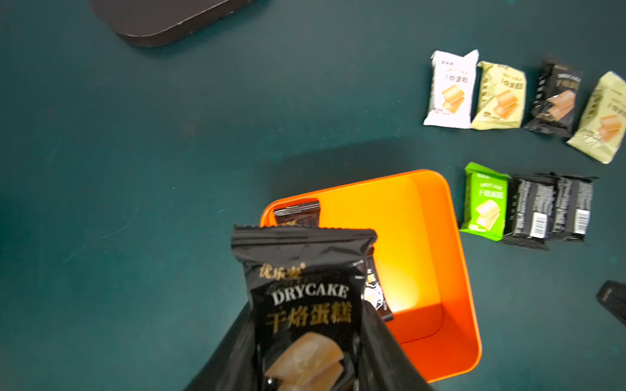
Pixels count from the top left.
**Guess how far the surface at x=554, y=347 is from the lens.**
26.2 centimeters

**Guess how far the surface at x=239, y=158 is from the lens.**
26.0 centimeters

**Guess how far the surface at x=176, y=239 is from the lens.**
25.4 centimeters

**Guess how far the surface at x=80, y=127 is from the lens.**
25.4 centimeters

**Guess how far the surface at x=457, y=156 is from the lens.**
26.7 centimeters

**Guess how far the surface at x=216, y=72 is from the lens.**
26.2 centimeters

